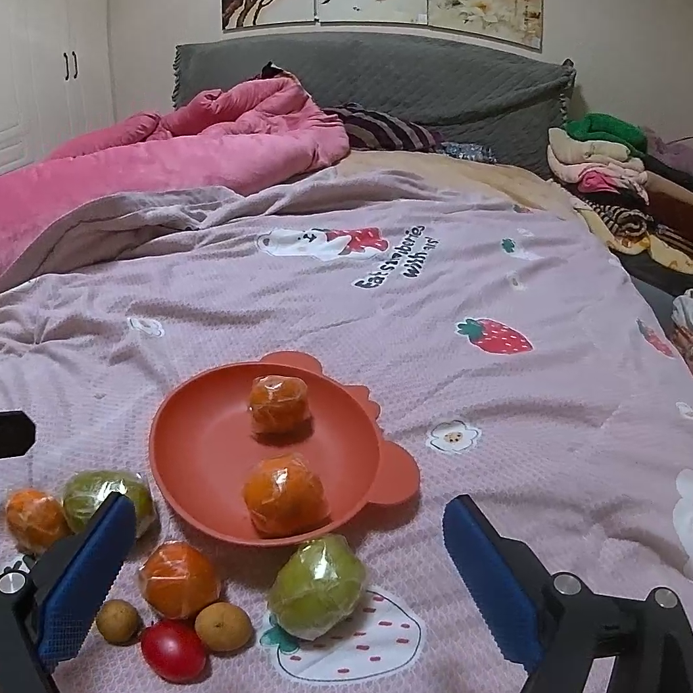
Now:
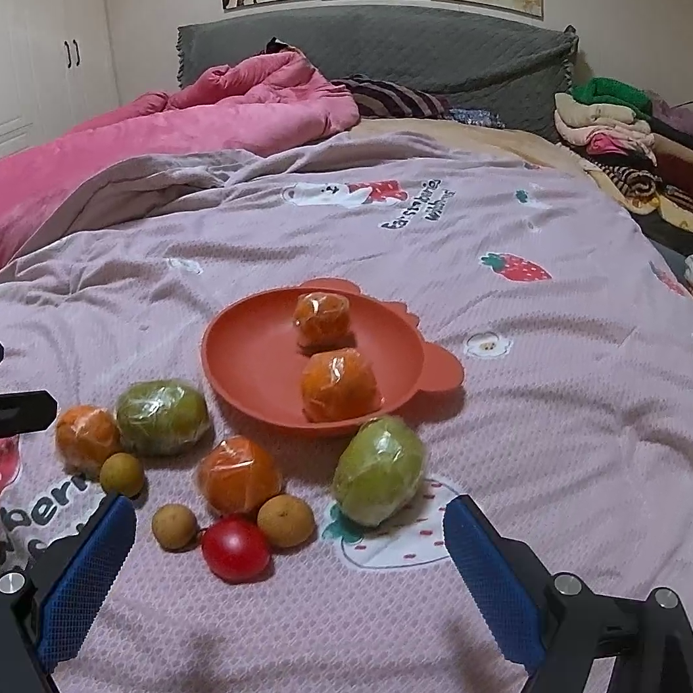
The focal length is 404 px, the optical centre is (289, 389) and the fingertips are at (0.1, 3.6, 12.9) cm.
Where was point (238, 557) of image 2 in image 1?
[174, 661]
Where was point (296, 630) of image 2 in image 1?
out of view
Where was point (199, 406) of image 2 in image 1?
[144, 500]
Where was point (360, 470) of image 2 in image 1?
[295, 595]
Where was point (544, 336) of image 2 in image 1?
[516, 423]
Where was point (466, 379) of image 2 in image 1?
[423, 481]
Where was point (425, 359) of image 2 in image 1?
[380, 461]
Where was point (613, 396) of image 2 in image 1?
[583, 495]
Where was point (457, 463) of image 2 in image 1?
[403, 577]
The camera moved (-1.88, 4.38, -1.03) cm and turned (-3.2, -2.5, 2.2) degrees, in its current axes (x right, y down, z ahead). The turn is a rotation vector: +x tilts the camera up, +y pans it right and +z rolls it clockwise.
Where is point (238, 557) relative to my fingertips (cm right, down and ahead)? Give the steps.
In image 1: (174, 661)
Lens distortion: too large to triangulate
Estimated depth ≈ 16.6 cm
Right of the camera ≈ -2.3 cm
Down from the camera ≈ 7.4 cm
Offset = (right, down, depth) - fingertips = (-2.3, 7.4, 16.6) - (0.1, 3.6, 12.9) = (-2.4, 3.8, 3.7) cm
Would closing now pinch that exact spot? no
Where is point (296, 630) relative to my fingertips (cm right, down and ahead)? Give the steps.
In image 1: out of view, so can't triangulate
Estimated depth ≈ 14.4 cm
Right of the camera ≈ 0.3 cm
Down from the camera ≈ 9.8 cm
Offset = (right, down, depth) - fingertips = (0.3, 9.8, 14.4) - (0.1, 3.6, 12.9) = (0.2, 6.2, 1.5) cm
Would closing now pinch that exact spot? no
